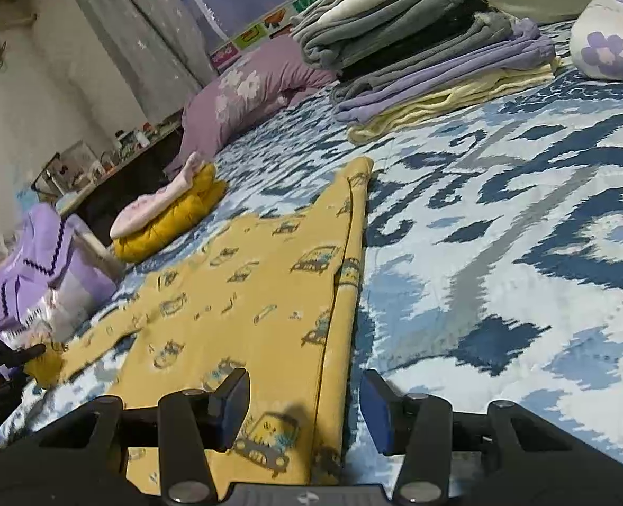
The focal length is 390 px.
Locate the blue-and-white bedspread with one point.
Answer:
[548, 244]

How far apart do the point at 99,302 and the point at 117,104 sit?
1.91 meters

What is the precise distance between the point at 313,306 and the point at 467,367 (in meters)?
0.10

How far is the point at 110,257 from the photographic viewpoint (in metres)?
0.63

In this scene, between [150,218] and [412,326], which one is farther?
[150,218]

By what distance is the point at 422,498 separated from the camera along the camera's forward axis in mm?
52

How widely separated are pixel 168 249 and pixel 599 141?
53.9 cm

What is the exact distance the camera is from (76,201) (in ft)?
4.36

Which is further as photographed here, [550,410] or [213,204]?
[213,204]

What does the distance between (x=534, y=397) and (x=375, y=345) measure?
83 mm

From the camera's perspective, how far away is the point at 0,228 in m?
1.43

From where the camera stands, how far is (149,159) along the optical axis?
1.98m

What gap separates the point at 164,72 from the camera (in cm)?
174.0

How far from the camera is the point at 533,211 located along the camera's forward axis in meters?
0.19

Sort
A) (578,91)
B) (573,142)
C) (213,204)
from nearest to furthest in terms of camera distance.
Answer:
(573,142) → (578,91) → (213,204)

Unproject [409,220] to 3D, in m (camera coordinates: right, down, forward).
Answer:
(0.066, -0.023, 0.262)

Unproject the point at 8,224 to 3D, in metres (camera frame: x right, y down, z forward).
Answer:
(-1.438, -0.172, 1.480)

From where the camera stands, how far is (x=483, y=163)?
27.3 cm
